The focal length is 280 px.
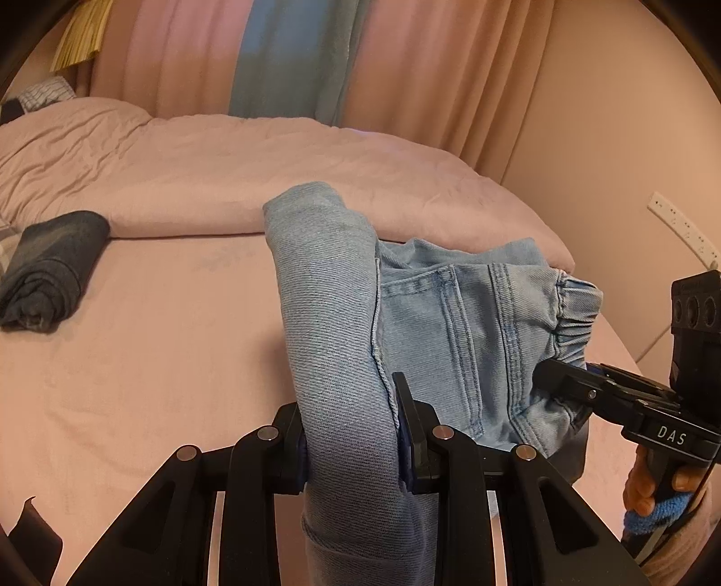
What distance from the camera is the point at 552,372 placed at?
0.469 feet

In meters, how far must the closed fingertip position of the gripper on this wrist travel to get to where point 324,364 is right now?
0.047

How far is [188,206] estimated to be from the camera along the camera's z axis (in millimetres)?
364

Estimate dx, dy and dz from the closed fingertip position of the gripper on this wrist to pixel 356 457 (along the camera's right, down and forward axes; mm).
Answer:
(-1, 10, -54)

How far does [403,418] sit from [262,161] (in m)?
0.627

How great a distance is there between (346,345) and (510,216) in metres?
0.697

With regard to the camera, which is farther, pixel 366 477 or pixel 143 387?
pixel 143 387

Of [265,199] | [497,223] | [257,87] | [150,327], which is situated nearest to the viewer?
[150,327]

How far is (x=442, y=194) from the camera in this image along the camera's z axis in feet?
1.925

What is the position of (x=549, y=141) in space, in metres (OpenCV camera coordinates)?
(0.928, -0.821, 0.945)

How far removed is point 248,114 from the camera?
860 millimetres

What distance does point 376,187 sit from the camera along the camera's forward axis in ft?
1.692

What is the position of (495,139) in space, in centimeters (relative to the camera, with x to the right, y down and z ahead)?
(70.3, -88.2, 113.4)

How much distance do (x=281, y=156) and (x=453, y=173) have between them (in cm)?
55.3

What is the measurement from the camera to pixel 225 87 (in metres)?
0.755

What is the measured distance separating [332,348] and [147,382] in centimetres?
24.9

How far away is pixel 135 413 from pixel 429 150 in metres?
1.197

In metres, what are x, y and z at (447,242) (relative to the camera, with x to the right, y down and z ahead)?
(0.170, -0.131, 0.519)

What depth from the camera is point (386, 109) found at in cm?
96.2

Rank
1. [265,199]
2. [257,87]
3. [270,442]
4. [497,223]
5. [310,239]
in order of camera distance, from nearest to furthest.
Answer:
[270,442]
[310,239]
[265,199]
[497,223]
[257,87]

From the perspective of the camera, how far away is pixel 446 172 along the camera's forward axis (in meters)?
0.796

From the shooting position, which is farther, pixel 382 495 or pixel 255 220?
pixel 255 220

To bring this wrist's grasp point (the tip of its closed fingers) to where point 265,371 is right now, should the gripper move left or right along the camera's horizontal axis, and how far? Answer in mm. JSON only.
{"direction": "left", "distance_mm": 96}

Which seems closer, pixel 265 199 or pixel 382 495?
pixel 382 495

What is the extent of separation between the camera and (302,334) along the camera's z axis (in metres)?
0.094

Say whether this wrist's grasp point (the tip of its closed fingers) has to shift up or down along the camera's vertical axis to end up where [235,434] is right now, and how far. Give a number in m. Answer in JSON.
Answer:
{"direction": "down", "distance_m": 0.075}

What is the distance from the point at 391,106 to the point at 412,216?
839mm
